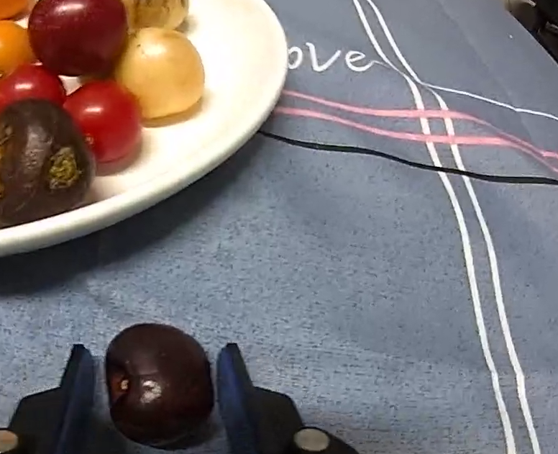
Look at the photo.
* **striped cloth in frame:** YES.
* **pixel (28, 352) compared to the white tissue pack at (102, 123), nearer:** Not in the image.
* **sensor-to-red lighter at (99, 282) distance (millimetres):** Not found.
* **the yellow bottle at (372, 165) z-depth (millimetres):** Can't see any yellow bottle.
